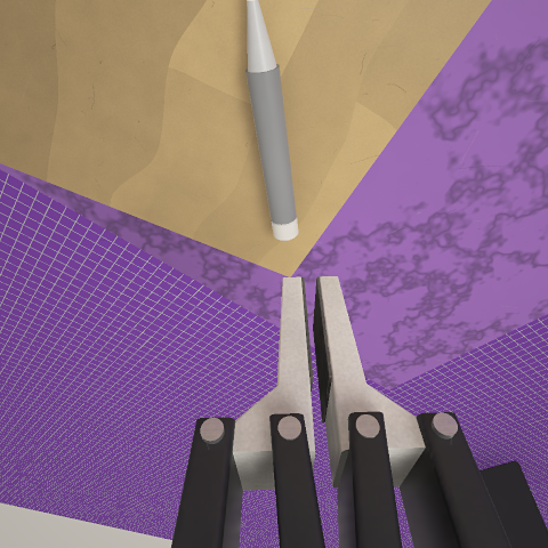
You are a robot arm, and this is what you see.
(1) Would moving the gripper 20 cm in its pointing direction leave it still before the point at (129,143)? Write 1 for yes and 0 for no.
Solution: 0
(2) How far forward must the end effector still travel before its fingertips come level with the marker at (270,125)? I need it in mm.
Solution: Roughly 92 mm.
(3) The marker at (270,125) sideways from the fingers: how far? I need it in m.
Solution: Just about 0.012 m to the left.
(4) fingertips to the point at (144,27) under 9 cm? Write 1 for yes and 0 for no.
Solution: 0
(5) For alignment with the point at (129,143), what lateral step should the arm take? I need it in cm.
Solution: Roughly 8.5 cm to the left for the point at (129,143).
